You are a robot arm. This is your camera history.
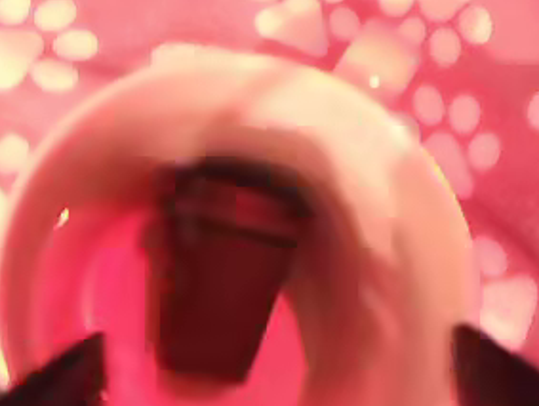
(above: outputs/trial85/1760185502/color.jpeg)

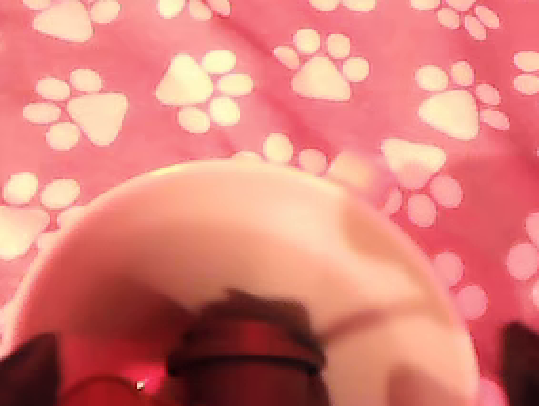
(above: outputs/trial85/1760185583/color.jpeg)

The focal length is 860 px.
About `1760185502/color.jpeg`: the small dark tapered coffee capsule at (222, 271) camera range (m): 0.189
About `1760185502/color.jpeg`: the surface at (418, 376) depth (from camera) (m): 0.160
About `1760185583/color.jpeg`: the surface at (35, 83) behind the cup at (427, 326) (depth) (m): 0.102
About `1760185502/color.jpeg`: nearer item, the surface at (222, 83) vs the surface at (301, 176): surface at (222, 83)
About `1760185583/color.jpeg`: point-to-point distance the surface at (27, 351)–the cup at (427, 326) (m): 0.080
